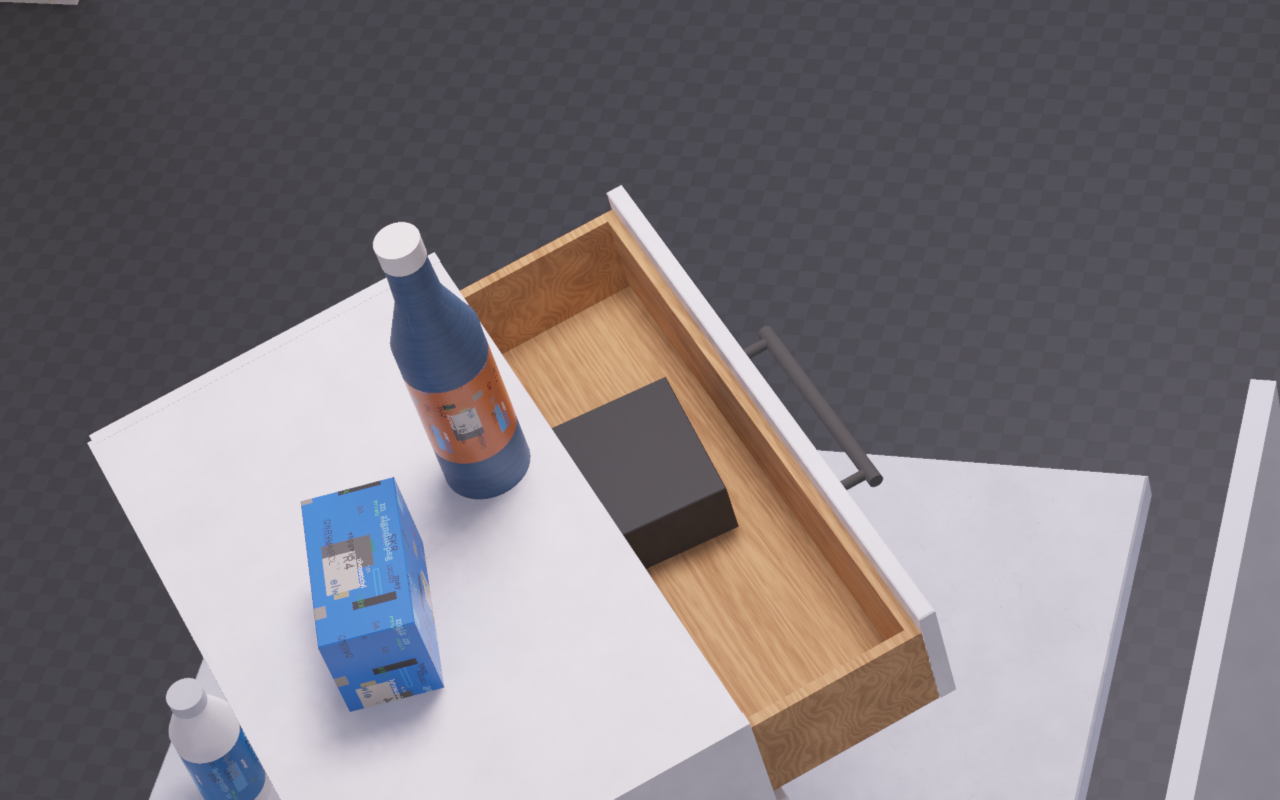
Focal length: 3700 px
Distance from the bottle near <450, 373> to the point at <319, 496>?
0.12 meters

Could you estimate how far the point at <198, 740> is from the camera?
2.92 meters

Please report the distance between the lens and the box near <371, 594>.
2.34 meters

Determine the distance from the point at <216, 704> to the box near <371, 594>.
0.63 meters

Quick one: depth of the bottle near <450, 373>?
2.36 meters

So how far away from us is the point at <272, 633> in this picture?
2.43 meters

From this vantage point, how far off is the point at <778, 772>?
2.38 meters

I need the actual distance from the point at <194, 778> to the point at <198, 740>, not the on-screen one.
0.06 meters

